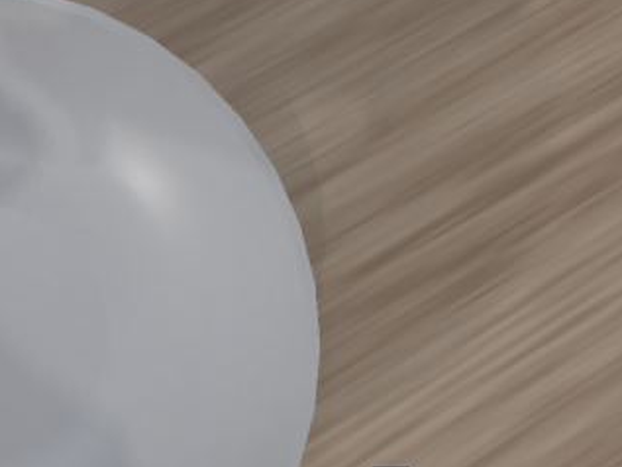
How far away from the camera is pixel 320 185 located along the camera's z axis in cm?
29.2

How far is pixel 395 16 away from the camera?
30.1 cm

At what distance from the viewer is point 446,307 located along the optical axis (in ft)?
0.98

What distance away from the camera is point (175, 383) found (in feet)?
0.88

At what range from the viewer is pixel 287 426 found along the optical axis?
242 millimetres

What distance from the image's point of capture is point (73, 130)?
262 millimetres

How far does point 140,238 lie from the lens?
27.1cm

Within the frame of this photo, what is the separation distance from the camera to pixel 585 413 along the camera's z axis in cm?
30.6
